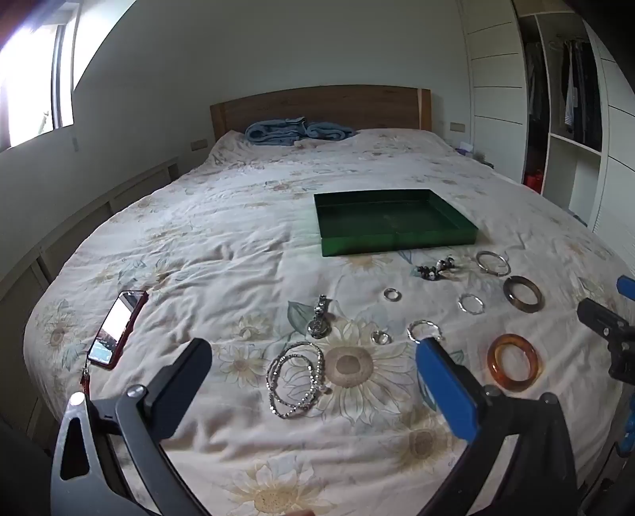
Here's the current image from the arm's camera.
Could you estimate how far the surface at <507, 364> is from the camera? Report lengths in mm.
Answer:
Approximately 198 millimetres.
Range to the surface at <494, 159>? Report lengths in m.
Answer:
The depth is 1.540 metres.
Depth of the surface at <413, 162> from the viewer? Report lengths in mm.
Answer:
It's roughly 993 millimetres from the lens.
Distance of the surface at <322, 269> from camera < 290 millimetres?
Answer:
No
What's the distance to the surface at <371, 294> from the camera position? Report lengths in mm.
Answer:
The surface at <371, 294> sits about 314 millimetres away.
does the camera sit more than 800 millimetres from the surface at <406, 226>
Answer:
No
